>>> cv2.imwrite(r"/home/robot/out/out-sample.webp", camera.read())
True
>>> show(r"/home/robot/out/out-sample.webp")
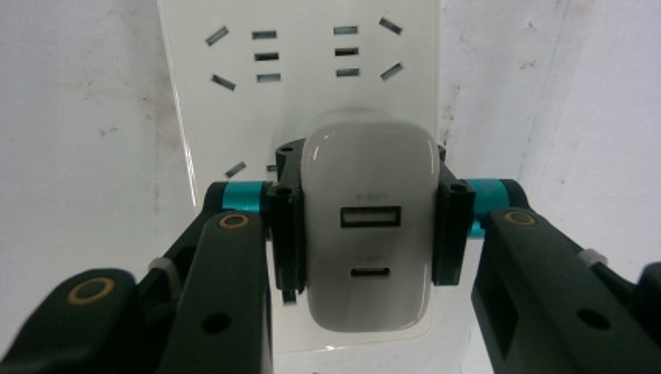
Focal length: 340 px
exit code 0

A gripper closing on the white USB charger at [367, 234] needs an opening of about 3.1 cm.
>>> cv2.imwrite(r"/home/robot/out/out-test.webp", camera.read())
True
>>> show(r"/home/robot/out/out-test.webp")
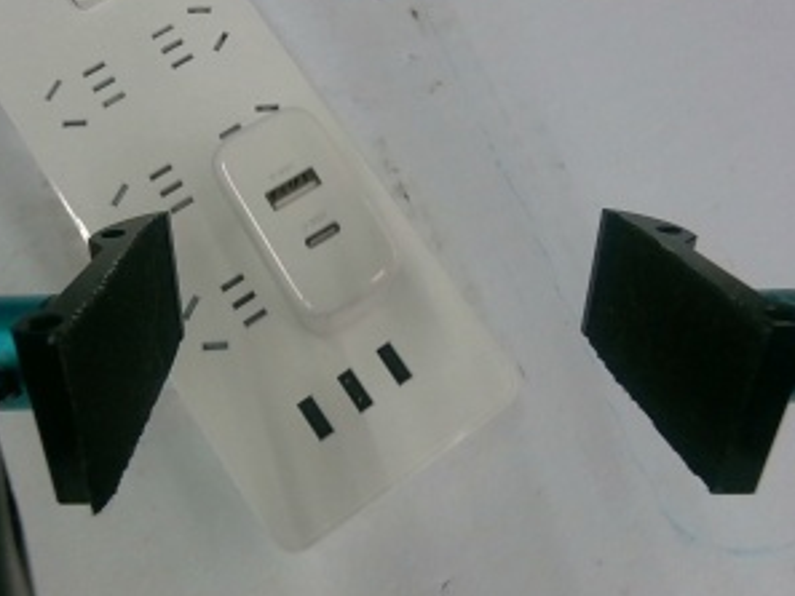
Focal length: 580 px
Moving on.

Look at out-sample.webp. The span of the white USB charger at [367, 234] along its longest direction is 5.4 cm.
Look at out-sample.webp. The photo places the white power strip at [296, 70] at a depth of 10.7 cm.
